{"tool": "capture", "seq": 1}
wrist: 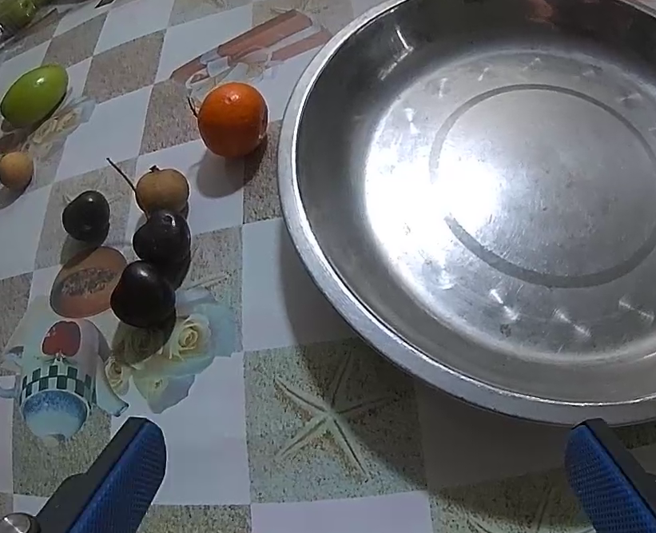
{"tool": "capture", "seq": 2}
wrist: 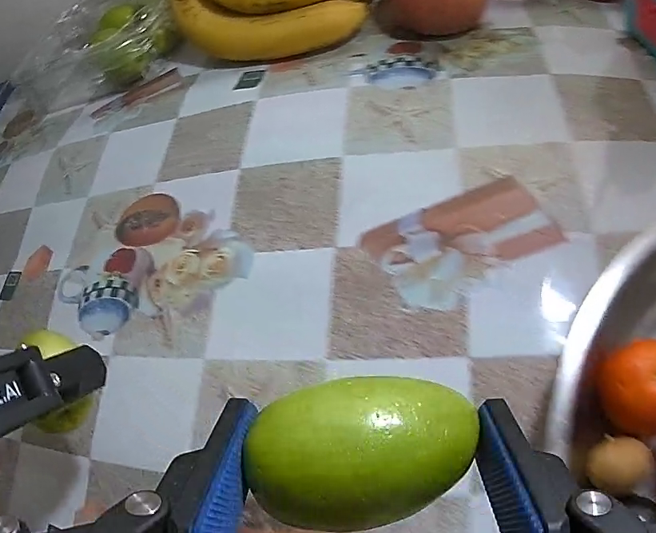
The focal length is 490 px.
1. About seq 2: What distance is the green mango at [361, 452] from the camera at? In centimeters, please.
~9.3 centimetres
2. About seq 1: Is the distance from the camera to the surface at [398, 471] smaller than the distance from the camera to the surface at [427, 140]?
yes
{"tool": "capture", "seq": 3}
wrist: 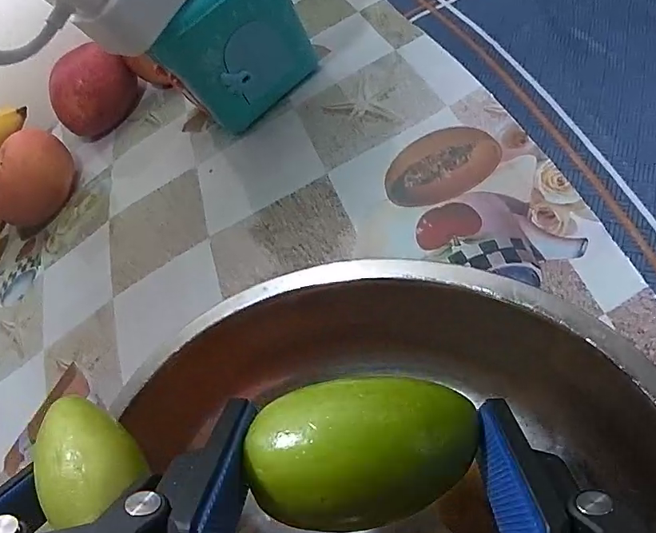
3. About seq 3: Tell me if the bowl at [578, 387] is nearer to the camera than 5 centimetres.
no
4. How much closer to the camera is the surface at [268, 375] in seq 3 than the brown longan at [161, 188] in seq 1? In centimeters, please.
3.8 centimetres
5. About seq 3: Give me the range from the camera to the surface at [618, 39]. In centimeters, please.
~20.1 centimetres
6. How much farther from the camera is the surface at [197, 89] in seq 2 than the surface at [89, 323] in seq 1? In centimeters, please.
14.2 centimetres
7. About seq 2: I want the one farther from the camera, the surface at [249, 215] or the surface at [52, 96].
the surface at [52, 96]
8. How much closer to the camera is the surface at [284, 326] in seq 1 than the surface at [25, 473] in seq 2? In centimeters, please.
4.2 centimetres
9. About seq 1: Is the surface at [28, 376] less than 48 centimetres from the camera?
yes
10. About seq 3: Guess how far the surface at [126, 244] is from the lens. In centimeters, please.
~26.6 centimetres
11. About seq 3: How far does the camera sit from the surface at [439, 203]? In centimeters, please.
~19.7 centimetres
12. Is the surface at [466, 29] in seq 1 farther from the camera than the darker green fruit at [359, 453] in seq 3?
yes
